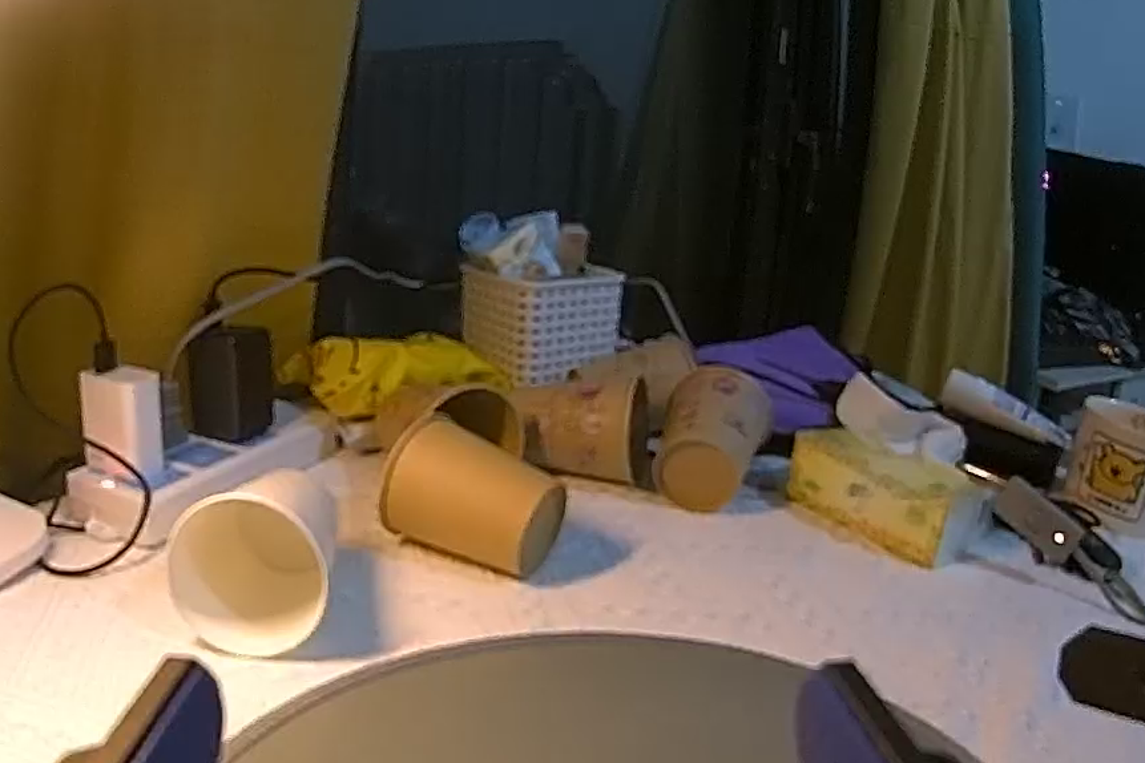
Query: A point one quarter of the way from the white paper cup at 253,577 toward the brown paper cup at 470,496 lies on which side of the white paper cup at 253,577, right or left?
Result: Right
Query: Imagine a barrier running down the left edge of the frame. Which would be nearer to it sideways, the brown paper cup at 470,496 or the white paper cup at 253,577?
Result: The white paper cup
